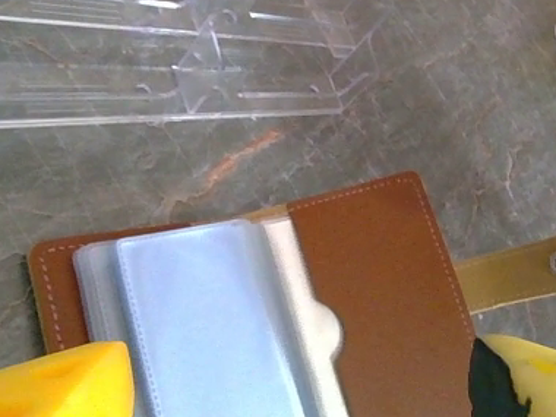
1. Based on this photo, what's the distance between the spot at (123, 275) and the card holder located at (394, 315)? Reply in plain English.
Measured in 3D, the distance from the spot at (123, 275) to the card holder located at (394, 315) is 10.0 centimetres.
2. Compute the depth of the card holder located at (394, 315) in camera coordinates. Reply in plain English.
The distance between the lens and the card holder located at (394, 315) is 21.7 centimetres.
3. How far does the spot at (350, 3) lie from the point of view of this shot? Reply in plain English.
The camera sees the spot at (350, 3) at a depth of 33.6 centimetres.
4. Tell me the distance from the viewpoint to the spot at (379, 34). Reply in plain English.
From where the picture was taken, the spot at (379, 34) is about 35.4 centimetres away.
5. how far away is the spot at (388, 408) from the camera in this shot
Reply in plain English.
As far as I can tell, the spot at (388, 408) is 21.2 centimetres from the camera.
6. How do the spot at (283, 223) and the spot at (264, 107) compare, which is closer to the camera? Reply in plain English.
Of the spot at (264, 107) and the spot at (283, 223), the one nearer the lens is the spot at (283, 223).
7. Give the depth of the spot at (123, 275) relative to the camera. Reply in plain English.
The spot at (123, 275) lies at roughly 17.9 centimetres from the camera.
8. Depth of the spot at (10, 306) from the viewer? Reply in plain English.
The spot at (10, 306) is at a depth of 17.0 centimetres.
